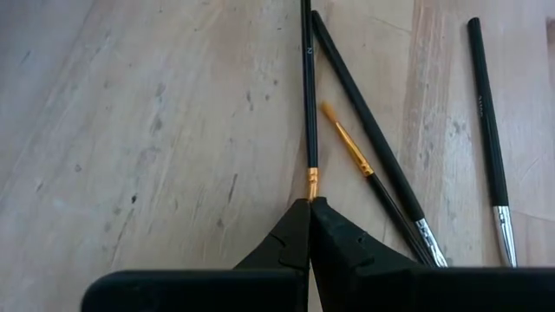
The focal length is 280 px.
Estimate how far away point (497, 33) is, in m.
0.145
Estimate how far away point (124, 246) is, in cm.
9.2
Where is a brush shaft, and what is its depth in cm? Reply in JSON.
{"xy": [490, 137], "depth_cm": 12.9}
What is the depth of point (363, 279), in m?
0.053
